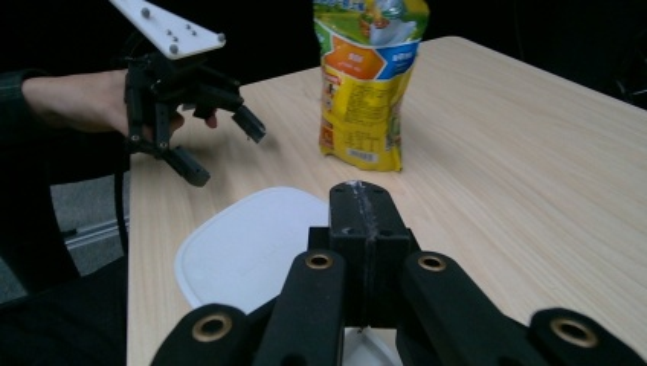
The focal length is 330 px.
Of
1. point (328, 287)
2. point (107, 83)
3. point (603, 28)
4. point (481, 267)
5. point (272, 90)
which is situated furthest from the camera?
point (603, 28)

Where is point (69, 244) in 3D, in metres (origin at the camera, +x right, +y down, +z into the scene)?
(-0.938, 0.226, 1.219)

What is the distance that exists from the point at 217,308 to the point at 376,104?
267 millimetres

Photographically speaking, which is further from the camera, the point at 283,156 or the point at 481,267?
the point at 283,156

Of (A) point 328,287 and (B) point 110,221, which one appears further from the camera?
(B) point 110,221

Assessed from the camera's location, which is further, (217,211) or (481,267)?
(217,211)

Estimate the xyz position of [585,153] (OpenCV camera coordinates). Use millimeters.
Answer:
(282, -33, 352)

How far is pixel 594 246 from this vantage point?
0.874 feet

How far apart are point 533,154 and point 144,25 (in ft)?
1.279

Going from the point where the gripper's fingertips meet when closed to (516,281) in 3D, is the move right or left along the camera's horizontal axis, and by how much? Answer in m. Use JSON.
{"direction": "right", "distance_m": 0.138}

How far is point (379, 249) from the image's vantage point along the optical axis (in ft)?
0.259

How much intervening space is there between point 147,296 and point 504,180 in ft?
1.125

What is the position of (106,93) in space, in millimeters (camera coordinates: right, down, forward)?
(-207, -86, 314)

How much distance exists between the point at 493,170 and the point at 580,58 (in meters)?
1.152

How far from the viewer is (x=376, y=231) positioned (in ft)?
0.269

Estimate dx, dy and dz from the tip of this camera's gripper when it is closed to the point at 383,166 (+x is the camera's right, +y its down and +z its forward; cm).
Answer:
(5.6, -2.6, 23.6)

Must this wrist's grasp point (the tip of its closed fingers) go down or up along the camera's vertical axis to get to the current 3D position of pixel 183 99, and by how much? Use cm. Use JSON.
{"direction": "up", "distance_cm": 9.1}

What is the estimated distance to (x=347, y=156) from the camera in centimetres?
35.4

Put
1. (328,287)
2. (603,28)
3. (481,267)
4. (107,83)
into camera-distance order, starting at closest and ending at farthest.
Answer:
(328,287), (481,267), (107,83), (603,28)

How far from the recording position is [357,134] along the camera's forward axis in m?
0.326

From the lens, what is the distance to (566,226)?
0.283 metres

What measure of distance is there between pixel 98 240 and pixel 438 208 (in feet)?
4.353

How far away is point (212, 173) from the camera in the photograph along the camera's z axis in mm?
378

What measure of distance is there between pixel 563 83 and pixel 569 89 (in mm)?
18

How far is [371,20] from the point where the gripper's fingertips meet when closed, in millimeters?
212

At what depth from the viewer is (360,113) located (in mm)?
309

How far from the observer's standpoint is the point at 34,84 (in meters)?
0.319
